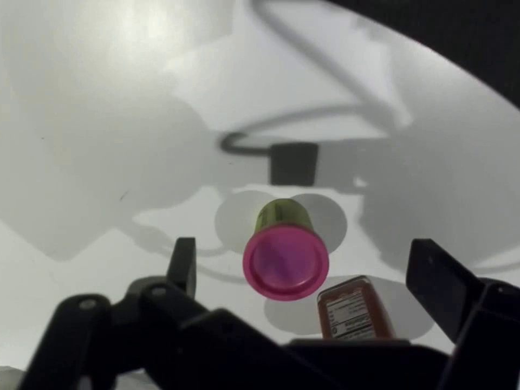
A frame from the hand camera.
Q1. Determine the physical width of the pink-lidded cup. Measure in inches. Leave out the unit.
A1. 2.0

